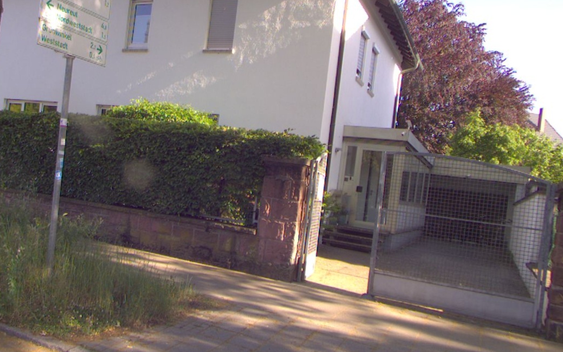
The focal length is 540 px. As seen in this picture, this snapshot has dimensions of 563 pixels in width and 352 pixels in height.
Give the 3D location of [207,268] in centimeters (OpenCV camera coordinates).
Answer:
(-115, 136, 811)

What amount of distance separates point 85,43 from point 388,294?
510 centimetres

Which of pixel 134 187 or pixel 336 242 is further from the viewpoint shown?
pixel 336 242

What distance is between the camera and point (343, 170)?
49.7 feet

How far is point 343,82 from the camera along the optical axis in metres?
14.6

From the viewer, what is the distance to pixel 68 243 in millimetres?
6198

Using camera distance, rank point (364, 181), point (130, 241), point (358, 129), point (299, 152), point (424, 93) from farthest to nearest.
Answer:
point (424, 93) → point (364, 181) → point (358, 129) → point (130, 241) → point (299, 152)

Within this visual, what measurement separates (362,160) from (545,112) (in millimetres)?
66421

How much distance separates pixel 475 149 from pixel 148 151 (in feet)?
86.1

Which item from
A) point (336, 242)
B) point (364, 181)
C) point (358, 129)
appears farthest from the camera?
point (364, 181)

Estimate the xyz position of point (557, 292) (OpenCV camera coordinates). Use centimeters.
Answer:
(321, 132, 688)

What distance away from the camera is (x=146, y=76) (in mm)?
15014

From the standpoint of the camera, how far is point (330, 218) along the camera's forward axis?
12363 millimetres

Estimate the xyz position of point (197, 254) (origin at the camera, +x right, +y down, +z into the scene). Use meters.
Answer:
(-1.37, 1.21, 8.52)

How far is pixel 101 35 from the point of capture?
5.75 metres

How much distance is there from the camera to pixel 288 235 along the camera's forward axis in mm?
8008

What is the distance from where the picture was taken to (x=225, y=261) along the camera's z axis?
328 inches

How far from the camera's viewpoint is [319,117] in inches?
521

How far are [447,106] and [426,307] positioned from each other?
48.0 meters

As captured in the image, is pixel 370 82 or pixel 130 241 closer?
pixel 130 241

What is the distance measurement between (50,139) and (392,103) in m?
14.9

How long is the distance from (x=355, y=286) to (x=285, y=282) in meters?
1.31
